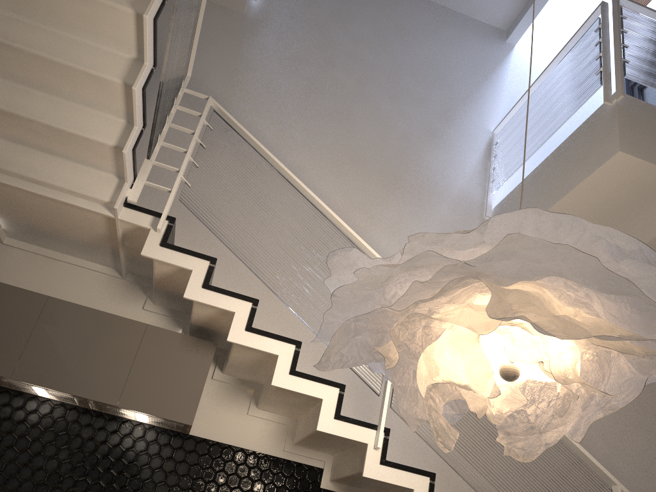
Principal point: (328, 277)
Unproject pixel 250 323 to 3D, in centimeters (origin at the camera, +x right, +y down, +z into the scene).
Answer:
(-43, 26, 313)

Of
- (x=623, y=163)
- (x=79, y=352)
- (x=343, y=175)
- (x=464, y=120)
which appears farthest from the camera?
(x=464, y=120)

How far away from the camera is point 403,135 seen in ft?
17.1

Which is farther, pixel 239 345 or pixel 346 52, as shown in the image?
pixel 346 52

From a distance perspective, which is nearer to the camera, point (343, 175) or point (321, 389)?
point (321, 389)

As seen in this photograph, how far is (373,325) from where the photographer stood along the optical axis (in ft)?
5.34

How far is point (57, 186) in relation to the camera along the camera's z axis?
310 cm

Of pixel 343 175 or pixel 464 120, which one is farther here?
pixel 464 120

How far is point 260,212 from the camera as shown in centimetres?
338

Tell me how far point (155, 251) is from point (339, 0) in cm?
381

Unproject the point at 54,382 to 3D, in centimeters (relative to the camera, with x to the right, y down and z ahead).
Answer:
(-157, 60, 325)

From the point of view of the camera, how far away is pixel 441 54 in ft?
19.0

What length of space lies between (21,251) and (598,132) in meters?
3.98

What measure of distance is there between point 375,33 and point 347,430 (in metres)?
4.16

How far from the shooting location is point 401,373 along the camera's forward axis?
68.8 inches

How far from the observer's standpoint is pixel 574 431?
1.49 m

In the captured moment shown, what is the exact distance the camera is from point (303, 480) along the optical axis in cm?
374

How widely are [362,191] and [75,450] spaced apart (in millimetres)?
2904

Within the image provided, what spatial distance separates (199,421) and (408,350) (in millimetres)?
2438

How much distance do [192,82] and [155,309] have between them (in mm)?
2067

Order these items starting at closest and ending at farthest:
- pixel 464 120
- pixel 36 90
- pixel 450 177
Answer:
pixel 36 90 < pixel 450 177 < pixel 464 120

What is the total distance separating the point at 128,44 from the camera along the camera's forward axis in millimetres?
2773

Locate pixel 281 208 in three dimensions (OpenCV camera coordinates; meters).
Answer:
(-0.28, -0.42, 3.43)
